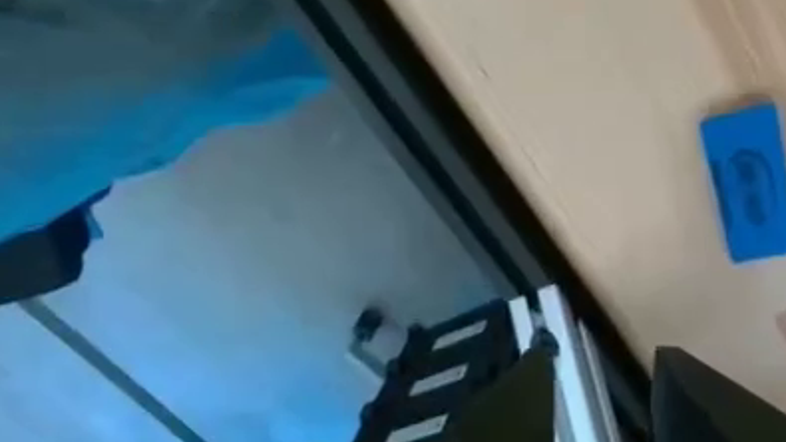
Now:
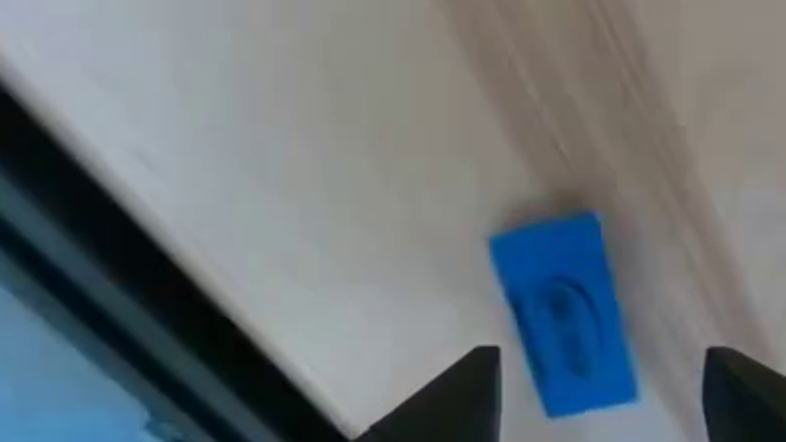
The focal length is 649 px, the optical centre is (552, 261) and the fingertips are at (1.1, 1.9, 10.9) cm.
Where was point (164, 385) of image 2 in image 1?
[473, 226]
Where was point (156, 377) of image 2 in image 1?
[469, 220]
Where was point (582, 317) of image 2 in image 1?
[762, 181]
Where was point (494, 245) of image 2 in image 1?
[702, 127]
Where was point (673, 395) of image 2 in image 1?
out of view
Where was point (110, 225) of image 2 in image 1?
[451, 113]
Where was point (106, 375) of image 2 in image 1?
[440, 217]
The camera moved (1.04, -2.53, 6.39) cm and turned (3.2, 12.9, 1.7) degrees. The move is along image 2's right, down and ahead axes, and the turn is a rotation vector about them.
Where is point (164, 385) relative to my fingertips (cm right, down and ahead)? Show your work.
Same point in image 1: (473, 226)
Lens distortion: small
Corrected for the turn = (473, 226) rotated by (-3.2, -12.9, -1.7) degrees = (318, 266)
Disparity in x = 318 - 164 = 154 px
Pixels from centre = 318 - 552 = -234 px
Depth = (focal length * move right - pixels from centre * move ahead) / disparity = (649 * 1.04 - (-234) * 6.39) / 154 = (674.96 - (-1495.26)) / 154 = 2170.22 / 154 = 14.1 cm
Right of the camera = (x - centre x) * depth / focal length = (164 - 552) * 14.1 / 649 = -8.4 cm
Down from the camera = (y - centre y) * depth / focal length = (385 - 261) * 14.1 / 649 = 2.7 cm
Offset = (right, down, depth) - fingertips = (-8.4, 2.7, 14.1) - (1.1, 1.9, 10.9) = (-9.5, 0.8, 3.2) cm
Would the fingertips close on that exact spot? no
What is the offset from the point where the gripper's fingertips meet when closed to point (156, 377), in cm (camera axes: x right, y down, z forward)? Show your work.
Same point in image 1: (469, 220)
Lens distortion: small
Corrected for the turn = (469, 220) rotated by (-3.2, -12.9, -1.7) degrees = (313, 260)
Disparity in x = 313 - 156 = 157 px
Pixels from centre = 313 - 552 = -239 px
Depth = (focal length * move right - pixels from centre * move ahead) / disparity = (649 * 1.04 - (-239) * 6.39) / 157 = (674.96 - (-1527.21)) / 157 = 2202.17 / 157 = 14.0 cm
Right of the camera = (x - centre x) * depth / focal length = (156 - 552) * 14.0 / 649 = -8.5 cm
Down from the camera = (y - centre y) * depth / focal length = (377 - 261) * 14.0 / 649 = 2.5 cm
Offset = (right, down, depth) - fingertips = (-8.5, 2.5, 14.0) - (1.1, 1.9, 10.9) = (-9.6, 0.6, 3.1) cm
Would the fingertips close on that exact spot? no
